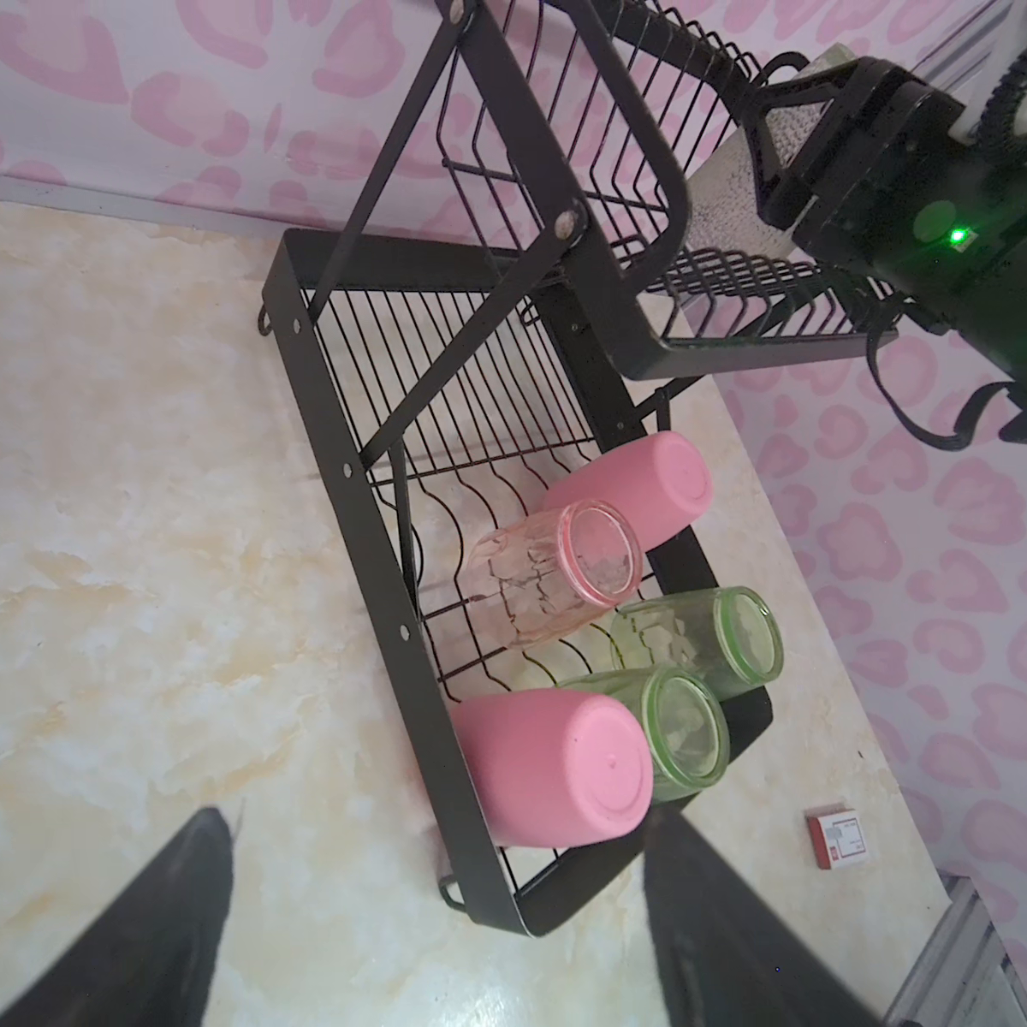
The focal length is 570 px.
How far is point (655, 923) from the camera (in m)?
0.089
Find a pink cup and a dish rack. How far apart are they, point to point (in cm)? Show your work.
Pink cup: pixel (554, 746), depth ≈ 26.8 cm
Dish rack: pixel (457, 351), depth ≈ 25.1 cm
Offset in the image plane ≈ 17.4 cm
Depth offset = 26.8 − 25.1 = 1.7 cm
Distance = √(offset in the image plane² + depth offset²) = √(17.4² + 1.7²) = 17.5 cm
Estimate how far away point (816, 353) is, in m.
0.279
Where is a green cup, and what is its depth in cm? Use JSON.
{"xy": [662, 693], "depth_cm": 33.1}
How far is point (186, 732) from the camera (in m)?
0.303
